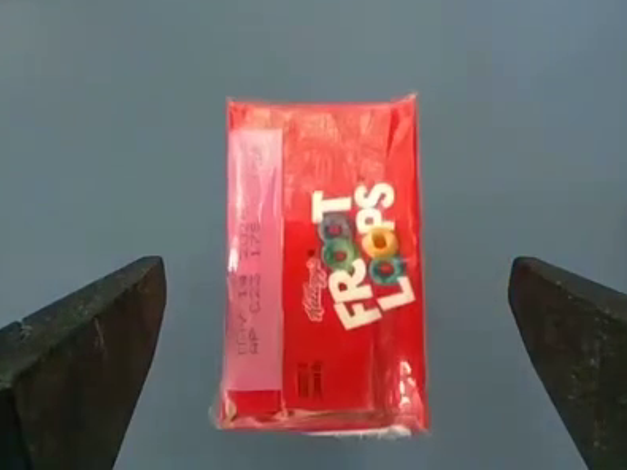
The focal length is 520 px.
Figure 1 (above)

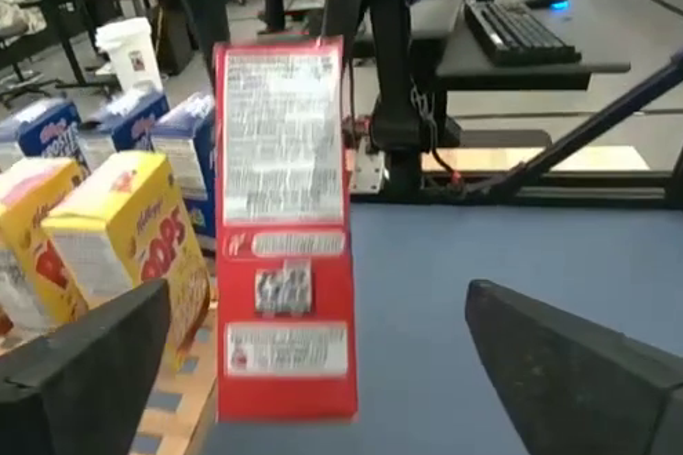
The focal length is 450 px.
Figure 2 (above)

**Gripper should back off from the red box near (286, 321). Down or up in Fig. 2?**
up

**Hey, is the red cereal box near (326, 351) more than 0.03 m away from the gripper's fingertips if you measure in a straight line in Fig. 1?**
no

